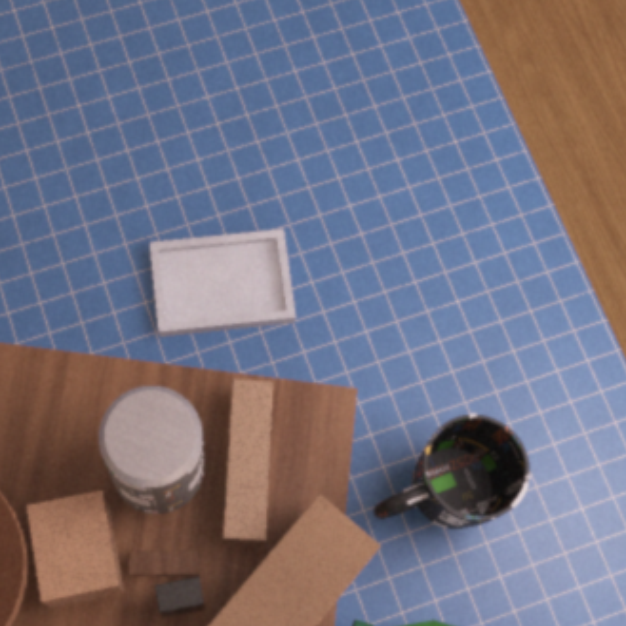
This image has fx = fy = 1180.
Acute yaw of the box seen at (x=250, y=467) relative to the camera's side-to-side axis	88°
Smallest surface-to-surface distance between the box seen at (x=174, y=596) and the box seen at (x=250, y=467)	32 mm
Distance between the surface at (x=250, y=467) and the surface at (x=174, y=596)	107 mm
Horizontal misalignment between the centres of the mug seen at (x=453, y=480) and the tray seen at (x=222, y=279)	231 mm
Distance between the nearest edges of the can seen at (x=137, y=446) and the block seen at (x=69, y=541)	10 mm
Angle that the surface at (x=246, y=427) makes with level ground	0°
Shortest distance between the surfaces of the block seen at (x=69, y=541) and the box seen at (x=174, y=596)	24 mm
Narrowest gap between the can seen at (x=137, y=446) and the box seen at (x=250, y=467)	17 mm
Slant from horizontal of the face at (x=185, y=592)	0°
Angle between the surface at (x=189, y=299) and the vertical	90°
